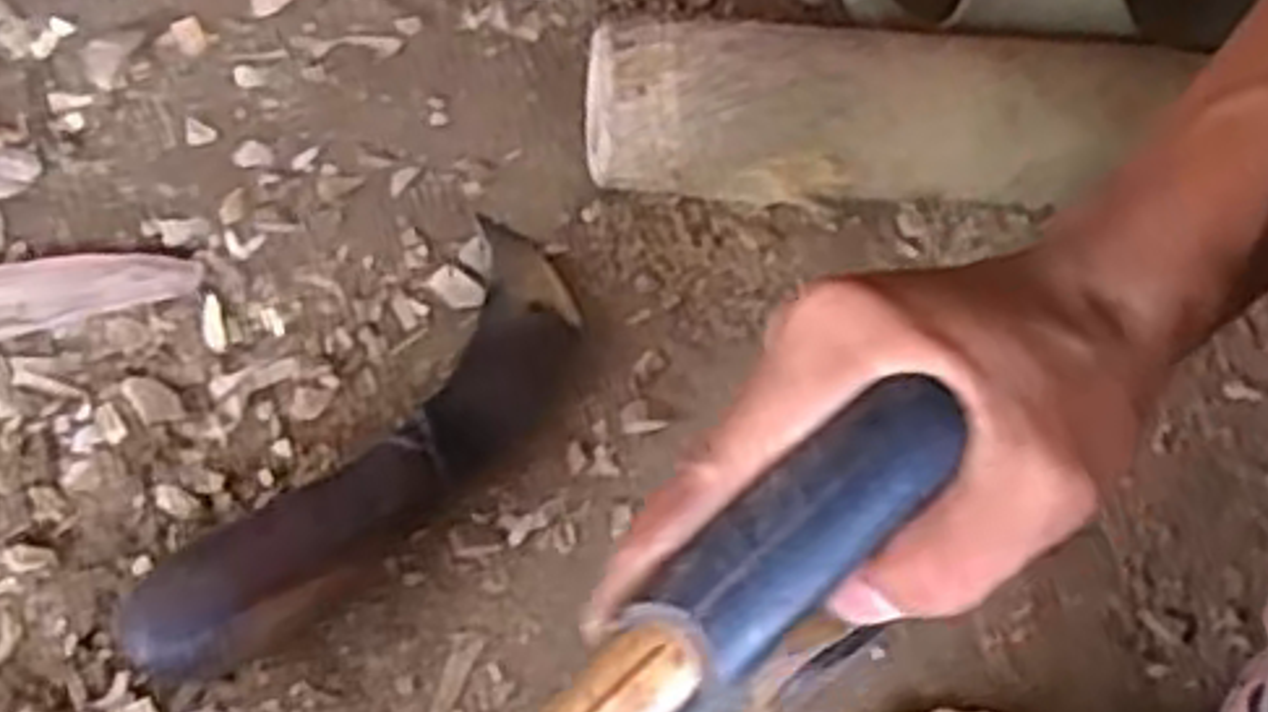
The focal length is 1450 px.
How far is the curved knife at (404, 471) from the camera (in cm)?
54.0
